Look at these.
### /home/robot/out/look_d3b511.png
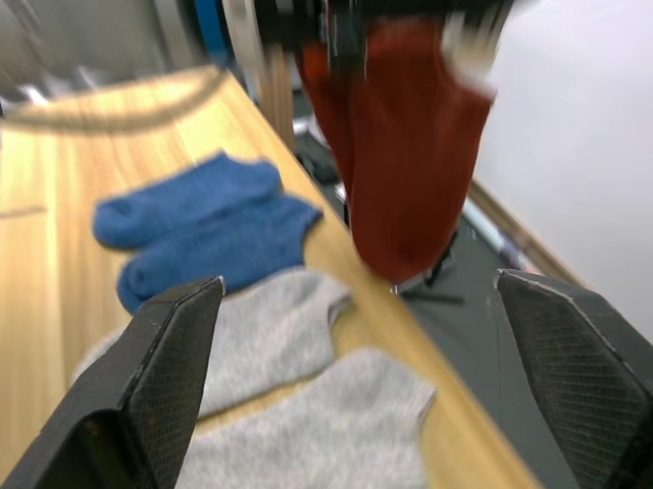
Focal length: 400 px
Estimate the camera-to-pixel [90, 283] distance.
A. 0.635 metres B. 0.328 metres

B.

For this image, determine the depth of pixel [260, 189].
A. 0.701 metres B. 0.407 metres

B.

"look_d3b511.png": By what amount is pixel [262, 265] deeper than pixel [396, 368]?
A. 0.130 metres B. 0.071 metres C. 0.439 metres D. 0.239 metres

B.

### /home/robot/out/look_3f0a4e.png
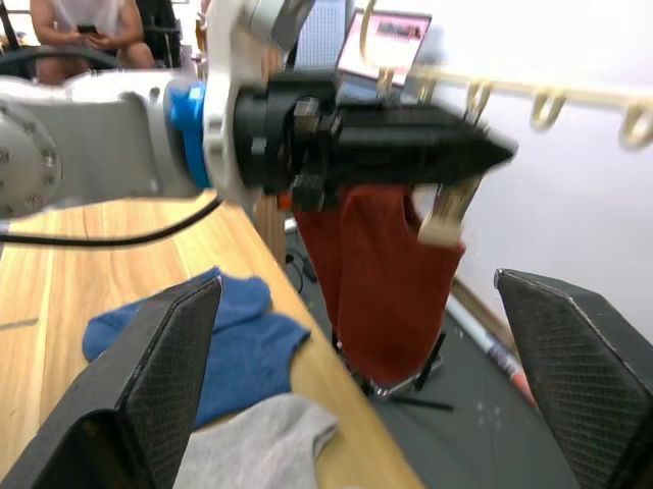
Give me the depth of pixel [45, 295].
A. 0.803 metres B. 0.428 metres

B.

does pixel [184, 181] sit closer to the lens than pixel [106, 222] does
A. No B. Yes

B.

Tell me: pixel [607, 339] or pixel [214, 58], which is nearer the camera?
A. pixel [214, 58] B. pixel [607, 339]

B.

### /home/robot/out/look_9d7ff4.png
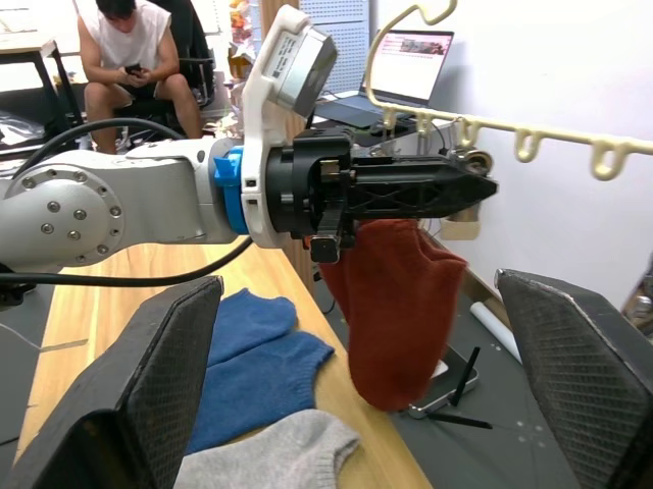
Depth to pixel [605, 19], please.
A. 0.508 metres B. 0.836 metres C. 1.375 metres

B.

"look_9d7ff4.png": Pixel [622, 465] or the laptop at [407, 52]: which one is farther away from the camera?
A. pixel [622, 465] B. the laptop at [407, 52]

B.

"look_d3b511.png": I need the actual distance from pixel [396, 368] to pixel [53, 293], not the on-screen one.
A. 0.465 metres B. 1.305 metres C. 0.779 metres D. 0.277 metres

D.

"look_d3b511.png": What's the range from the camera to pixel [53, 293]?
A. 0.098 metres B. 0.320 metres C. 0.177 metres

B.

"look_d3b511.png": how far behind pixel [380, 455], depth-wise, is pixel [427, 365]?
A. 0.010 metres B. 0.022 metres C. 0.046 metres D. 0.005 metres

C.

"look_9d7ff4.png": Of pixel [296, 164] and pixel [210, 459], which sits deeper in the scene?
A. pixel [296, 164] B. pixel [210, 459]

B.

